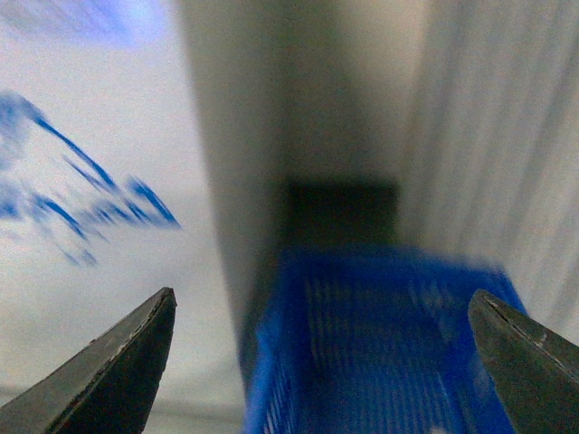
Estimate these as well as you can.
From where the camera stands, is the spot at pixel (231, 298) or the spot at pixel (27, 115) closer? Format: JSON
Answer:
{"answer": "spot at pixel (27, 115)"}
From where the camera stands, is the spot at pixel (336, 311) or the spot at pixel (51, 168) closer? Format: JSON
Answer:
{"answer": "spot at pixel (51, 168)"}
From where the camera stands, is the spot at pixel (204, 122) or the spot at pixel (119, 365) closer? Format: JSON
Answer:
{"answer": "spot at pixel (119, 365)"}
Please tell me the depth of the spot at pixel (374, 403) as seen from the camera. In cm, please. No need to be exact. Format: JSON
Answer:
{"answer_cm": 62}
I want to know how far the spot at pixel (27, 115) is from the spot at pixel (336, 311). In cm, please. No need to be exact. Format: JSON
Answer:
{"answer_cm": 52}
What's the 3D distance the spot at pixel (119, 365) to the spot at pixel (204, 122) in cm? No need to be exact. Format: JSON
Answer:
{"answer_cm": 24}
